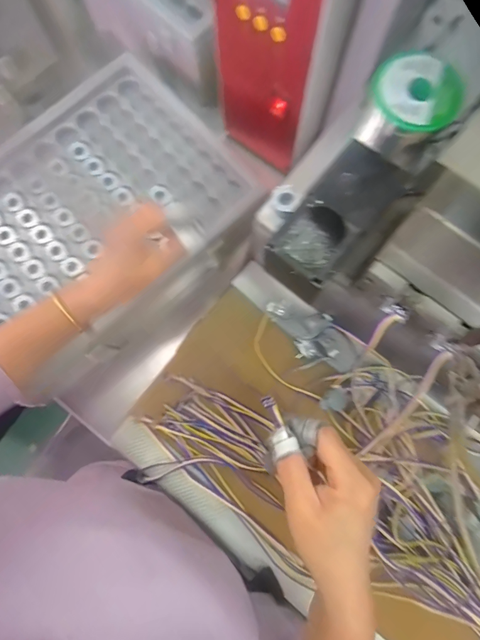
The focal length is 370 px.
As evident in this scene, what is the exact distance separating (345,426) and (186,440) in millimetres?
179

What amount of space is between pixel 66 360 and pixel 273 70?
0.382 m

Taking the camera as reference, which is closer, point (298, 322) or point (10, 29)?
point (298, 322)

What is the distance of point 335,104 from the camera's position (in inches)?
15.22

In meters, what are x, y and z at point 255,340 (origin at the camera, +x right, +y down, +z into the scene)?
(0.018, 0.024, 0.426)

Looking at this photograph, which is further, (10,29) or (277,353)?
(10,29)

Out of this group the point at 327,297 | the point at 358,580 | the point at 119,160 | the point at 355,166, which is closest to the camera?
the point at 358,580

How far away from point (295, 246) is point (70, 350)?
0.267 meters

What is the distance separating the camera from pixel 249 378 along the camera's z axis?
424mm

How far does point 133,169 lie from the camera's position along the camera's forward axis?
0.487 metres

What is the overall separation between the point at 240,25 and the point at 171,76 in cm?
21.0

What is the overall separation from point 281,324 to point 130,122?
34.4cm

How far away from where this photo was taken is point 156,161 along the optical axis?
1.611ft

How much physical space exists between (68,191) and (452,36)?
1.547ft

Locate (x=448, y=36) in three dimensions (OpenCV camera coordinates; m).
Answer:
(0.216, -0.293, 0.380)

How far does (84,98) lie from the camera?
0.501 meters

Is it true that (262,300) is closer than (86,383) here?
Yes

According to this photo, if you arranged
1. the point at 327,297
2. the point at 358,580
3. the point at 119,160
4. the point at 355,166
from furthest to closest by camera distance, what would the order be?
the point at 119,160
the point at 327,297
the point at 355,166
the point at 358,580

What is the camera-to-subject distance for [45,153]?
0.495 meters

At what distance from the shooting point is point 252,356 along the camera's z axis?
16.74 inches

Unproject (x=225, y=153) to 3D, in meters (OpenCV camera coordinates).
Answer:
(-0.020, -0.226, 0.498)

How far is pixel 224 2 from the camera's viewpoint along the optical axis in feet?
1.115

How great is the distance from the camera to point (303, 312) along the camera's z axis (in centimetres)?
41.8
